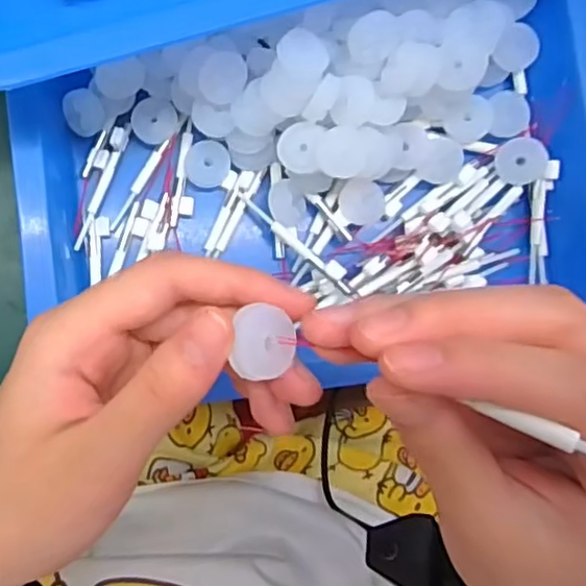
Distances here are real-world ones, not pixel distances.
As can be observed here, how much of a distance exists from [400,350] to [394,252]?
157mm

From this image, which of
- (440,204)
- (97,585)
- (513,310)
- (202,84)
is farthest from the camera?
(97,585)

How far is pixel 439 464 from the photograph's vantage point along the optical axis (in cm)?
17.9

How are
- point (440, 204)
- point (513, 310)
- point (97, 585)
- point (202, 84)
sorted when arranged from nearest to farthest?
point (513, 310) < point (202, 84) < point (440, 204) < point (97, 585)

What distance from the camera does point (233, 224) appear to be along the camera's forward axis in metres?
0.299

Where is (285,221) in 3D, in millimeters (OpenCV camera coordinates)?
(-6, -33, 293)

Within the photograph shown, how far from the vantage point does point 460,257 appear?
12.31 inches

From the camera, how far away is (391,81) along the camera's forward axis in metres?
0.280

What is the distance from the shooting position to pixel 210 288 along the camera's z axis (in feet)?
0.603

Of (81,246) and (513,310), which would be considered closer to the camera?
(513,310)

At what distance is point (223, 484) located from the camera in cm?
47.8

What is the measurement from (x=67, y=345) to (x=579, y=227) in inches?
9.62

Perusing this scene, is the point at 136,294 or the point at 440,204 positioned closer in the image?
the point at 136,294

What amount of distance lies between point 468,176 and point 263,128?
0.101m

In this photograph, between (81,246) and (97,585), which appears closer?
(81,246)

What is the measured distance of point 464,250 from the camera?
1.027 feet

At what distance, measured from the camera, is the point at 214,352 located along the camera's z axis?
169mm

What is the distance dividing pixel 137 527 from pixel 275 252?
0.251m

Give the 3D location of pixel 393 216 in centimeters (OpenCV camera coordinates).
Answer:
(4.3, -3.7, 31.5)

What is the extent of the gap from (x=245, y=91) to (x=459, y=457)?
0.170m

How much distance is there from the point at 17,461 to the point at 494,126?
25.4 cm

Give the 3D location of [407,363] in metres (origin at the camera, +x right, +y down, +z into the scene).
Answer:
(0.024, 0.016, 0.157)

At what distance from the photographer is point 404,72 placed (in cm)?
28.0
